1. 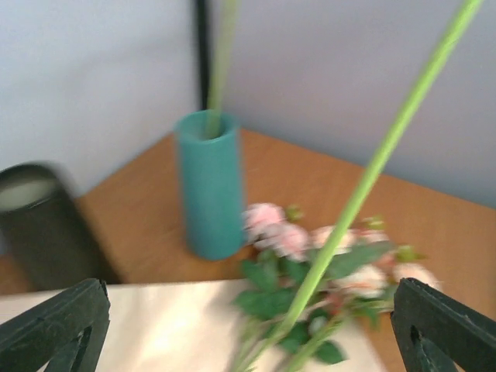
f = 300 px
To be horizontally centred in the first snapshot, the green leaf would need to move left.
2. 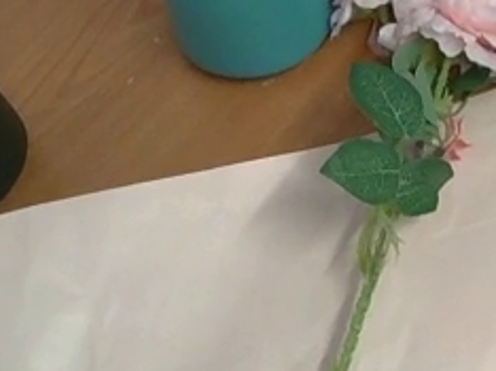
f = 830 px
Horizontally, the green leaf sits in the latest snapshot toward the right.
